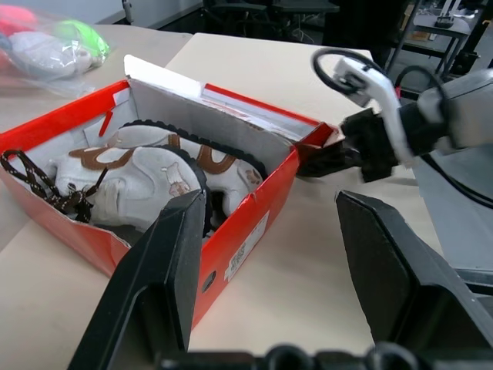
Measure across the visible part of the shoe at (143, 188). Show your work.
True size ≈ 10.9 cm
Opposite edges: (59, 190), (207, 188)
Size in the image = √((207 - 59)² + (190 - 188)²) = 148 px
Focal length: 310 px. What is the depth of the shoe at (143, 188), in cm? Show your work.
Distance from the camera = focal length · true size / size in the image = 310 · 10.9 / 148 = 22.8 cm
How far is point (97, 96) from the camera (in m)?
0.297
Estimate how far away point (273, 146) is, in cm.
25.9
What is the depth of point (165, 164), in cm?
22.1
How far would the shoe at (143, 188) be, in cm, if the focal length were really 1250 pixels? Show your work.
Distance from the camera = focal length · true size / size in the image = 1250 · 10.9 / 148 = 92.1 cm
